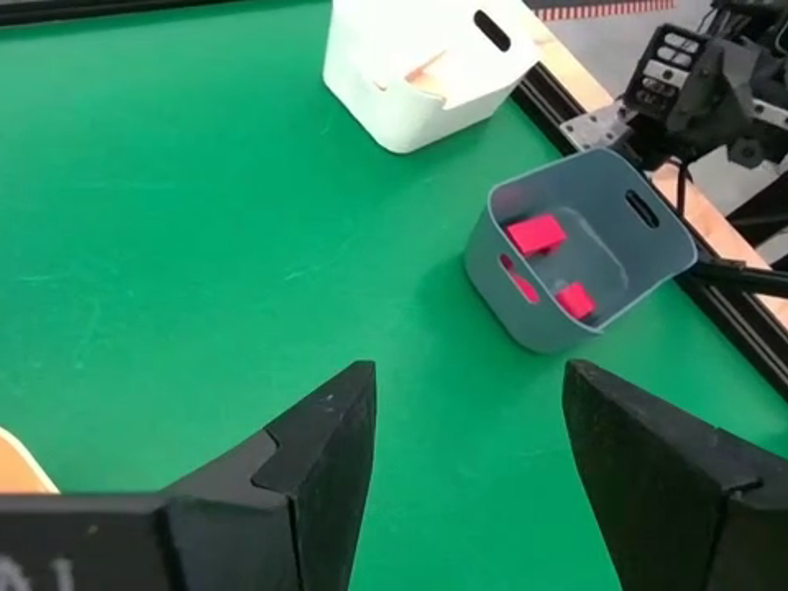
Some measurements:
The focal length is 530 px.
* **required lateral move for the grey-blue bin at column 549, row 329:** right
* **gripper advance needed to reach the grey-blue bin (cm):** 29.9
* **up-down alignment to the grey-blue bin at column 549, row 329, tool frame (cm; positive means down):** 11.2
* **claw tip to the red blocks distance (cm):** 40.3
